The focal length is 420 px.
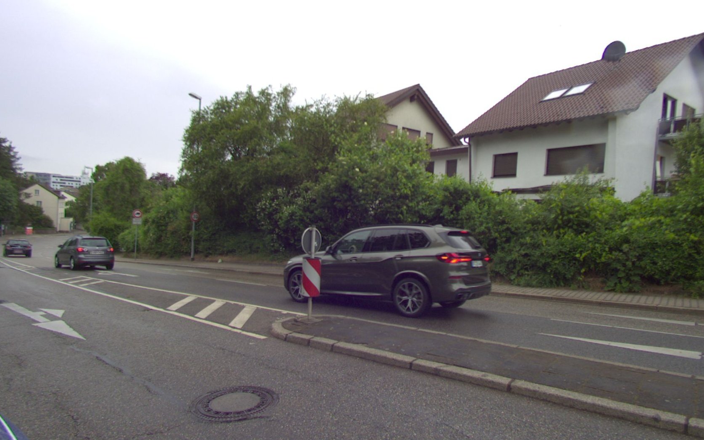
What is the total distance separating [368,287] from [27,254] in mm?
35242

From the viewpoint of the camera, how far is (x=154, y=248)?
99.6ft

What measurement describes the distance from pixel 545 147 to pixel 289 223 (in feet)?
45.6

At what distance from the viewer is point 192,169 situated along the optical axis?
2306 cm

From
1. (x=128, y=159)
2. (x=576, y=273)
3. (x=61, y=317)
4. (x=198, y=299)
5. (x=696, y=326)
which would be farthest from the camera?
(x=128, y=159)

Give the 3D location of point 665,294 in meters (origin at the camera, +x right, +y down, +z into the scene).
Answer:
(8.19, 1.90, 11.08)

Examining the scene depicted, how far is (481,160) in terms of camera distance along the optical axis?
2580cm

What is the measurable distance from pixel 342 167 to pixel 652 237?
10.4 m

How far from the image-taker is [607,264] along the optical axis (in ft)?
39.2

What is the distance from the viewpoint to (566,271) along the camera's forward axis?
12.4 metres

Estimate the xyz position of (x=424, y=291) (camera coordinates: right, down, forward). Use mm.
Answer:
(1332, 1288, 7745)

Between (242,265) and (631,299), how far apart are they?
18.0 metres

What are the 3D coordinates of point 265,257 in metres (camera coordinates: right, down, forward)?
(-4.62, 1.97, 22.20)

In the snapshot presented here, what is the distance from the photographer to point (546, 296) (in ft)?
36.6

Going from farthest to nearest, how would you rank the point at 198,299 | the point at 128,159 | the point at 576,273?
the point at 128,159 > the point at 576,273 > the point at 198,299

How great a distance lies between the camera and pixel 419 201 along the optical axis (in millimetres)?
16823

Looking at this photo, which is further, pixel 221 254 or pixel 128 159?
pixel 128 159

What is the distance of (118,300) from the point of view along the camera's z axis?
969 centimetres

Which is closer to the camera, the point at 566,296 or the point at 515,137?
the point at 566,296

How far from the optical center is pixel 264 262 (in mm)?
21802

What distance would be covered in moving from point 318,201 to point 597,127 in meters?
13.7

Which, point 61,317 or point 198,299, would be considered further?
point 198,299

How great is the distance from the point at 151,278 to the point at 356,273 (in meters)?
10.9
